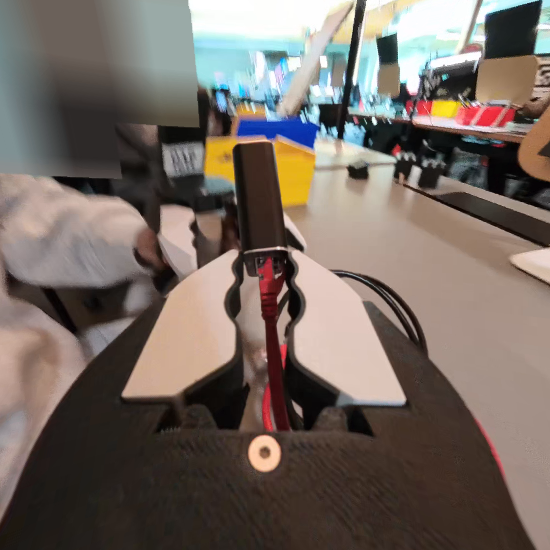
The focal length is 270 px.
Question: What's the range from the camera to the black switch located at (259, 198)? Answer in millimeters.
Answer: 133 millimeters.

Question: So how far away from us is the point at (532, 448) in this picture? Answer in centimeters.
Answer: That's 20.0 centimeters.

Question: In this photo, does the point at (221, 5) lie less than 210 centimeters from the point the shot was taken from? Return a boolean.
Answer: false

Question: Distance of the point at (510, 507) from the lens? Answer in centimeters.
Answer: Depth: 5.0 centimeters.

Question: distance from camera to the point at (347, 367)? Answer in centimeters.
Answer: I'd say 7.3 centimeters.

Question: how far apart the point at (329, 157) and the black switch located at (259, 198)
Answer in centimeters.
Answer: I get 92.1 centimeters.

